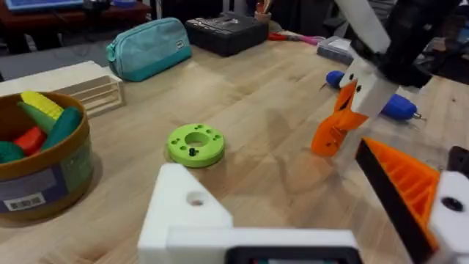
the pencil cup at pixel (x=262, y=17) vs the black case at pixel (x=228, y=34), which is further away I'd go with the pencil cup.
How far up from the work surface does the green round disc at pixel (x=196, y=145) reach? It's 0.025 m tall.
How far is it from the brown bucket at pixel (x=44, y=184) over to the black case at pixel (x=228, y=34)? 0.572 m or so.
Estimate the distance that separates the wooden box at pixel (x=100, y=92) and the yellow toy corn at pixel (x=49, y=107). Close to 0.170 m.
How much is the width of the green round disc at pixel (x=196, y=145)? That'd be about 0.086 m.
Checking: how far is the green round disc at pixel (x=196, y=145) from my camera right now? The depth is 0.434 m.
